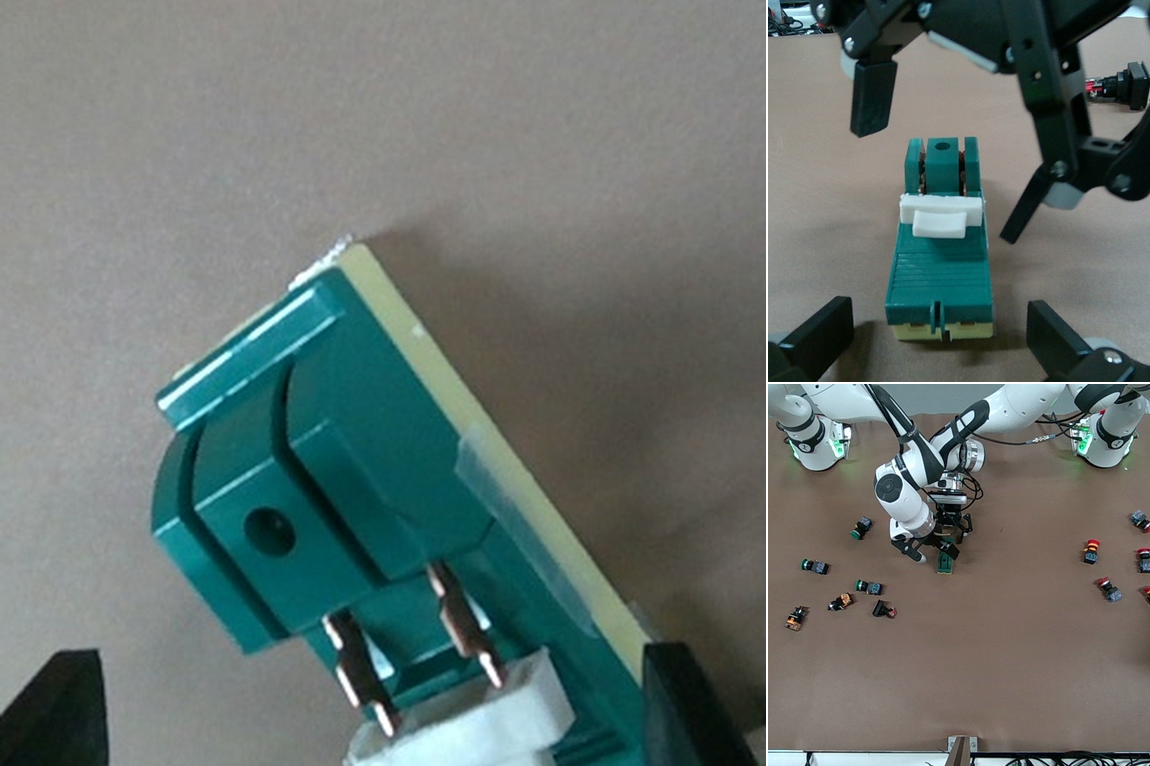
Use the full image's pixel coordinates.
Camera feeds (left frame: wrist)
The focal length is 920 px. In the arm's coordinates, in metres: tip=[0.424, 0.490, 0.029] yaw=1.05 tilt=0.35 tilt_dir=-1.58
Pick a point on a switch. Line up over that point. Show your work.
Switch: pixel (316, 469)
Spot straight below the gripper: (375, 662)
Gap right in the picture ≈ -0.003 m
Gap up in the picture ≈ 0.045 m
Picture right, in the arm's axes = (cos(yaw), sin(yaw)) = (cos(1.05), sin(1.05)) = (0.498, 0.867)
Picture up, in the arm's axes = (-sin(yaw), cos(yaw)) = (-0.867, 0.498)
Move = gap right × picture right + gap up × picture up = -0.003 × (0.498, 0.867) + 0.045 × (-0.867, 0.498) = (-0.041, 0.020) m
Goal = tip + move = (0.424, 0.490) + (-0.041, 0.020) = (0.383, 0.510) m
Distance to move = √((-0.041)² + 0.020²) = 0.046 m
Lined up to begin with (within 0.02 m)? 0.046 ≥ 0.02, so no
